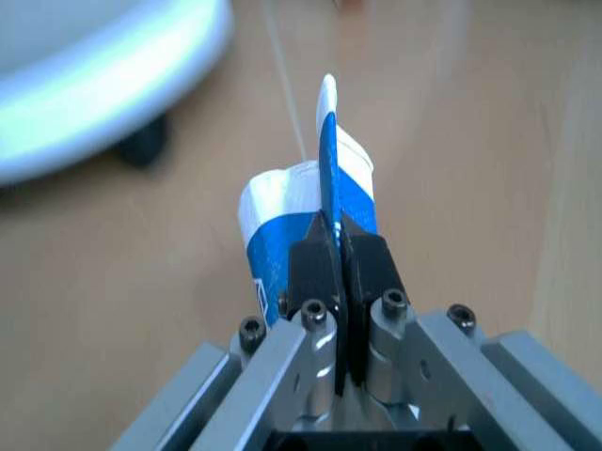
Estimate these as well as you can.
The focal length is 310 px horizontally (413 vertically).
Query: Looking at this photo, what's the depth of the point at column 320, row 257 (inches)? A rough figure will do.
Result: About 4 inches
